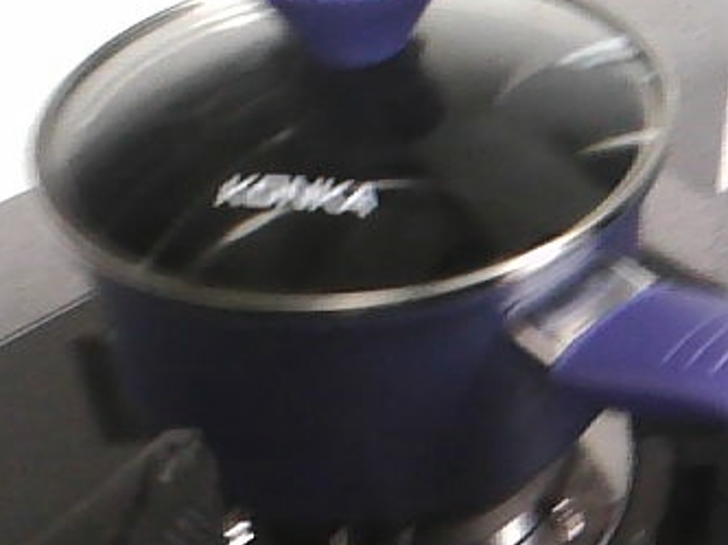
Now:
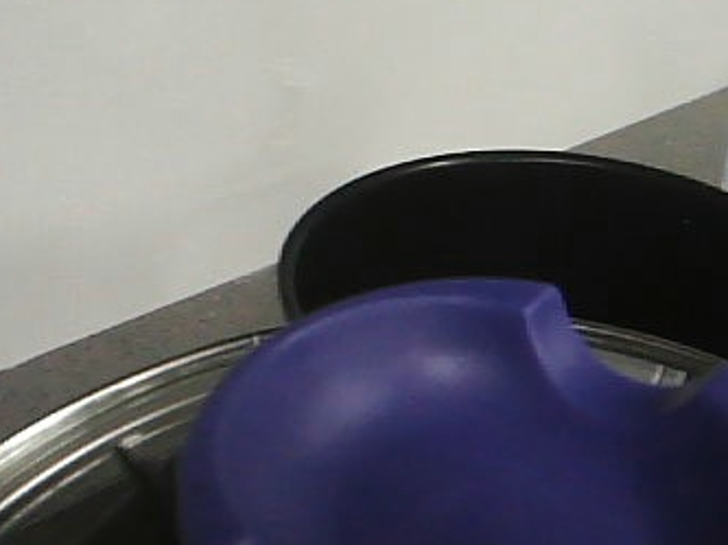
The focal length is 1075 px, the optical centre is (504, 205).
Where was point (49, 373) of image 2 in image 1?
[5, 223]
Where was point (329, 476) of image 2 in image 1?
moved
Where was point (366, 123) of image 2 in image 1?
out of view
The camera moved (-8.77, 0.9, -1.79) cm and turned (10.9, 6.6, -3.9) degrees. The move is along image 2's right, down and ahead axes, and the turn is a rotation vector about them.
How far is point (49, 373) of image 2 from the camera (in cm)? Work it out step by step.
Same point in image 1: (5, 223)
Lens distortion: small
With the camera's turn undone = (5, 223) rotated by (-10.9, -6.6, 3.9) degrees = (-174, 397)
Parallax in x = -174 - 49 = -223 px
Pixels from centre = -174 - 504 = -678 px
Depth = (focal length * move right - pixels from centre * move ahead) / parallax = (1075 * (-8.77) - (-678) * (-1.79)) / (-223) = (-9427.75 - 1213.62) / (-223) = -10641.37 / (-223) = 47.7 cm
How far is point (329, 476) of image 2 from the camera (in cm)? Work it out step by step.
Same point in image 1: it moved, so can't triangulate
Depth ~ 11.0 cm
